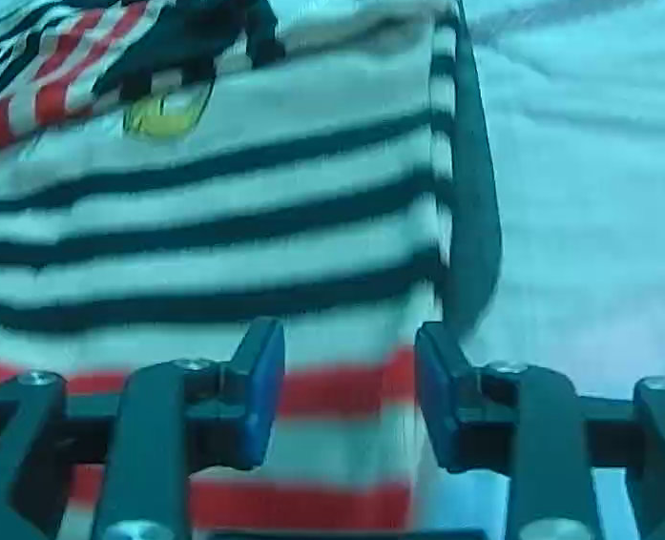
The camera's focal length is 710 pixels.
Input: How far from the camera would you say pixel x=260, y=187 is?
Output: 26.8 centimetres.
Input: How far from the camera would you say pixel x=400, y=222 is?
Output: 23.0 centimetres.
Input: How far from the camera would you say pixel x=258, y=178 is?
Output: 27.1 centimetres.
Input: How far from the camera would you say pixel x=188, y=317 is?
Output: 23.7 centimetres.
